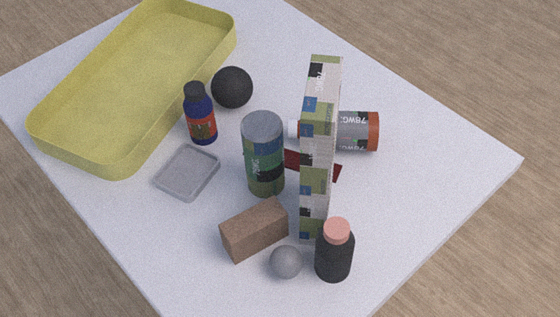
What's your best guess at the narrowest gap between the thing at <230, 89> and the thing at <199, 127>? 2.5 cm
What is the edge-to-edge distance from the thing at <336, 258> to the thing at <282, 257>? 1.4 cm
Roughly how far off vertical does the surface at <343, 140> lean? 22 deg
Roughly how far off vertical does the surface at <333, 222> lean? 90 deg
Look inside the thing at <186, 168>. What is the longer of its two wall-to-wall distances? 7.7 cm
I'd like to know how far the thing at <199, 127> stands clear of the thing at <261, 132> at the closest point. 8.7 cm
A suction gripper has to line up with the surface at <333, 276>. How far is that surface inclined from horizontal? 90 deg
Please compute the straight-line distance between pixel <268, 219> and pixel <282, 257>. 5.0 cm
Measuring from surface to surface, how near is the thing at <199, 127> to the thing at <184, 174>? 0.9 cm
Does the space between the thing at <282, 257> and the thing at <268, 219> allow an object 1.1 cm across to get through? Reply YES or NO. YES
